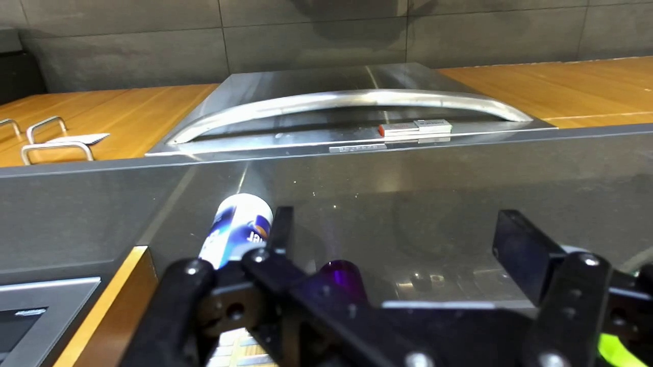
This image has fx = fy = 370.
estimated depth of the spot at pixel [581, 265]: 11.5 centimeters
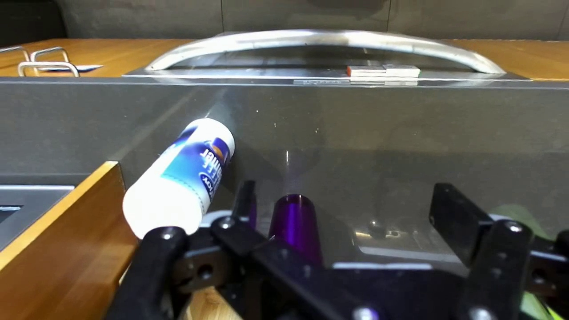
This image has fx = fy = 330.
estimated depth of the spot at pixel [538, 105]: 43.2 centimeters
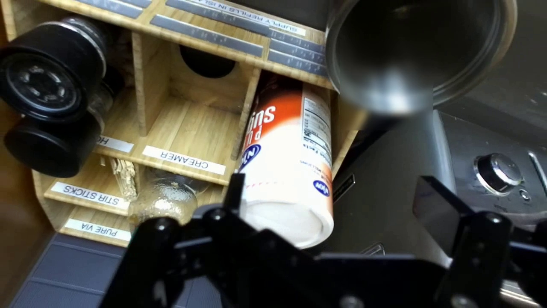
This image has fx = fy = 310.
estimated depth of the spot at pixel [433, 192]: 14.3 centimeters
